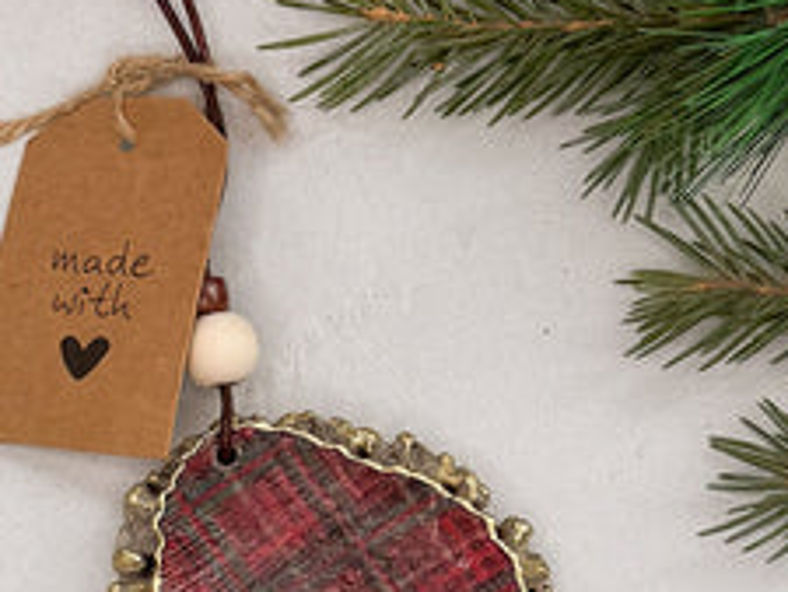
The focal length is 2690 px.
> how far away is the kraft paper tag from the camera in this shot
0.488 m
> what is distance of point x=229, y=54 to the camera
0.492 m
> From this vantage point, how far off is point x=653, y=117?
0.464 m
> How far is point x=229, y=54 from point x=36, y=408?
0.074 m
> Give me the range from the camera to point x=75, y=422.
0.486 m
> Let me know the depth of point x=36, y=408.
0.488 m
